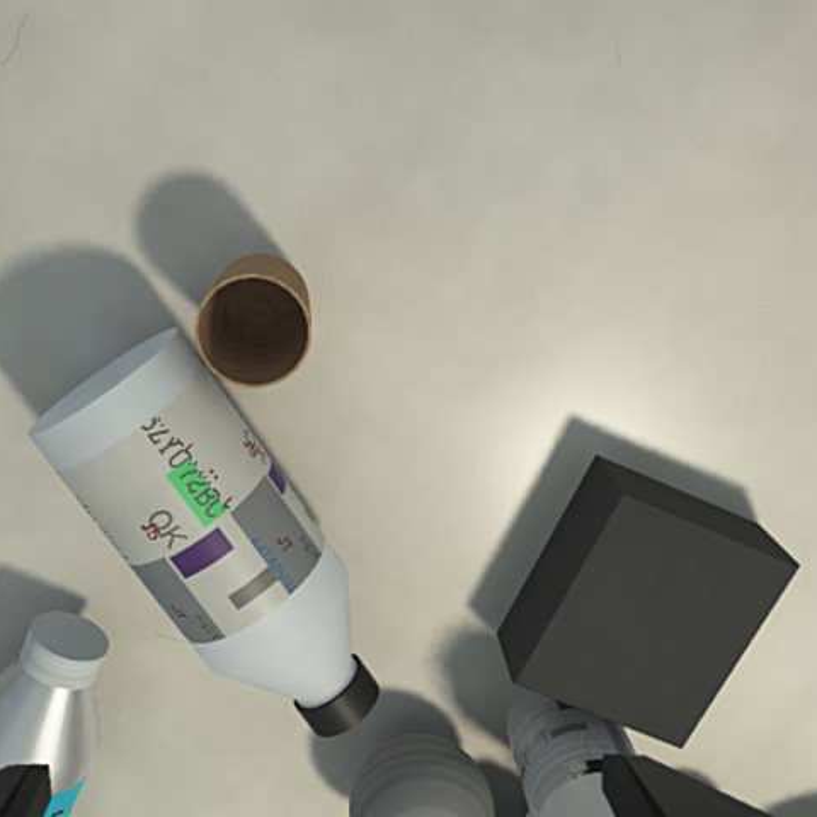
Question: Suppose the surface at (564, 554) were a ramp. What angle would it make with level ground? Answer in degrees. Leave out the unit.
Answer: 90

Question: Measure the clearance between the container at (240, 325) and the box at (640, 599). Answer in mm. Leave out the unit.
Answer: 120

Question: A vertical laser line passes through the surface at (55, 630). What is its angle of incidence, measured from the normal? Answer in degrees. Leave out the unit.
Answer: 90

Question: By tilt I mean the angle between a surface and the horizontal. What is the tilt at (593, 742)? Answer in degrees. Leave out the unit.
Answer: 90

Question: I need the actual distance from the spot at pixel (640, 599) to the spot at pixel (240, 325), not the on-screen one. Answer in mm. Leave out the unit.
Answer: 173

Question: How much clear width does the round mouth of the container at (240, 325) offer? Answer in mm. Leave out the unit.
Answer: 35

